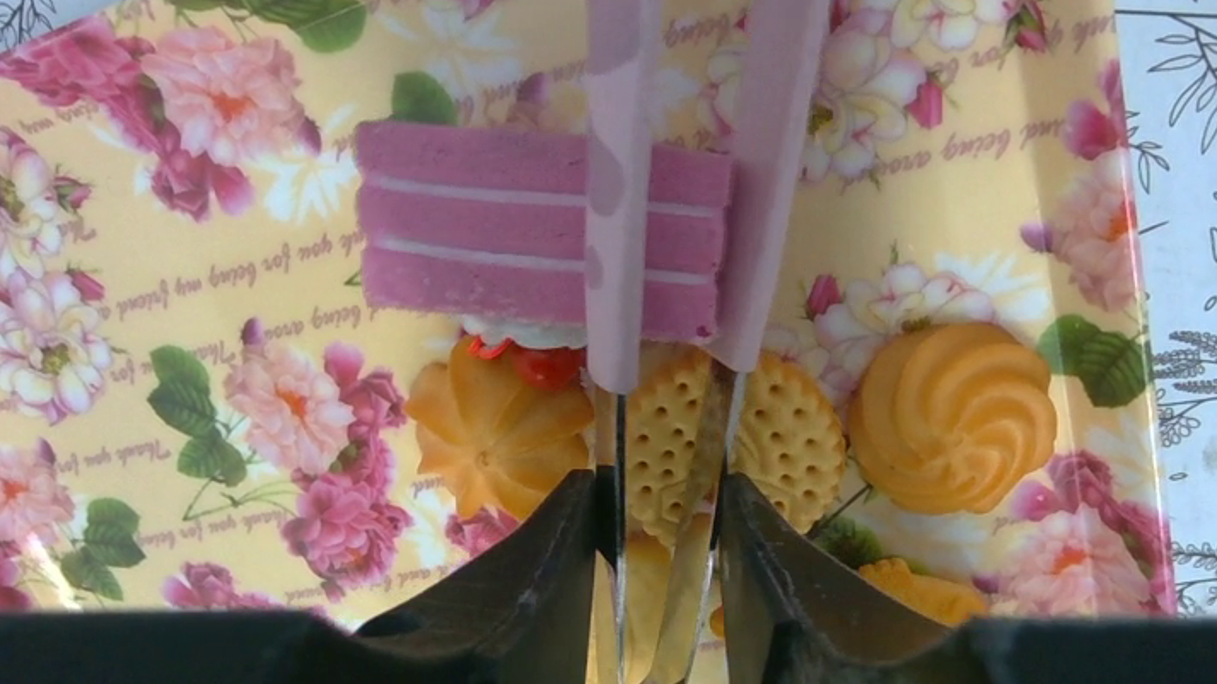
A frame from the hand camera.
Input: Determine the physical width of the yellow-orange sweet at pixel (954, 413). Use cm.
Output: 3.9 cm.
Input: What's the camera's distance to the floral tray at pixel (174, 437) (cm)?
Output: 18.0 cm.
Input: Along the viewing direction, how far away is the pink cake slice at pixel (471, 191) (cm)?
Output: 11.6 cm.
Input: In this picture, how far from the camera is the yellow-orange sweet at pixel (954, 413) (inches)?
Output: 5.6 in.
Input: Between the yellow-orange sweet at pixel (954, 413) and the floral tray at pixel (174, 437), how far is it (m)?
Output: 0.181 m.
